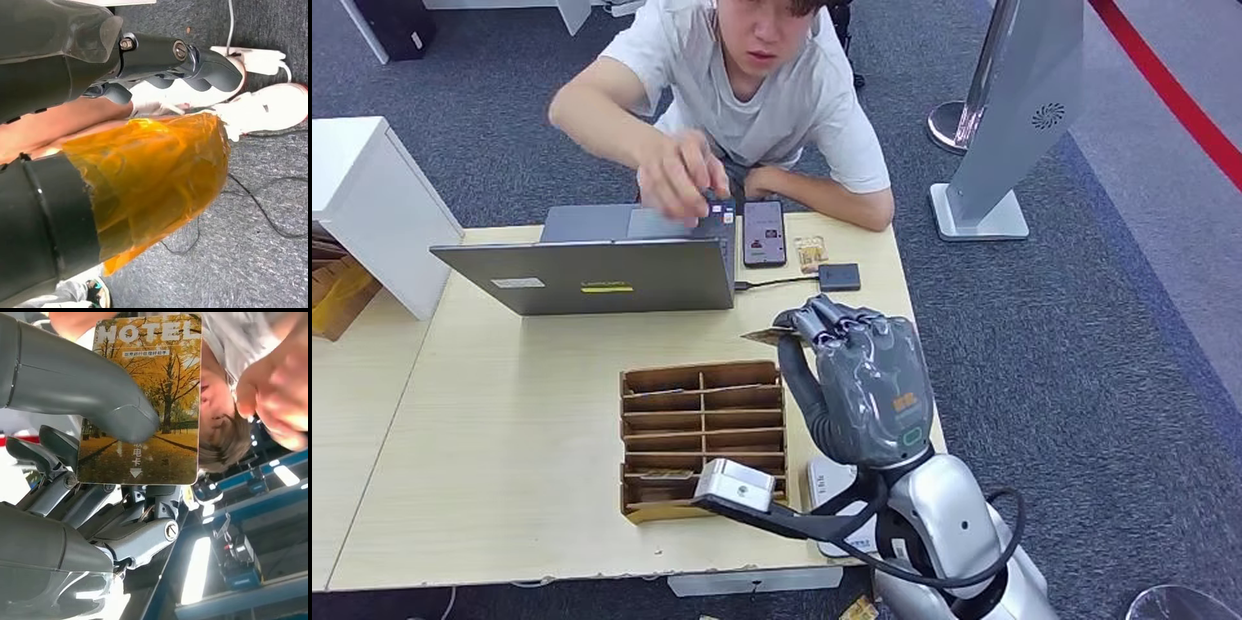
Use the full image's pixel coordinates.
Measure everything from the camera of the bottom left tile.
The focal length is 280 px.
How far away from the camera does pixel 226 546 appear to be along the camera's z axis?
2204mm

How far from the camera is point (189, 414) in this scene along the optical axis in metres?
0.123

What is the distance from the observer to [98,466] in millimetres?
127

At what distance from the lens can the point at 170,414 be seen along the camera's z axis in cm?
12.3

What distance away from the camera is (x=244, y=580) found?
6.640 ft

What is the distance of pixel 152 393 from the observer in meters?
0.125

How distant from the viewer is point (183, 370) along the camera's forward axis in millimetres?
125

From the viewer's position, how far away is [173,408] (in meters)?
0.123

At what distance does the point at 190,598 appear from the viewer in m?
2.524

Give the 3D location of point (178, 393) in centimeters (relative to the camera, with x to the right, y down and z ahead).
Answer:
(1.1, -3.2, 12.4)

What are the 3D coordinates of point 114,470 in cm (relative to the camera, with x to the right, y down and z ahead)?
(-1.8, 0.2, 12.5)

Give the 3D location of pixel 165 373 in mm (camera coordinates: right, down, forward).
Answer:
(5, -42, 125)
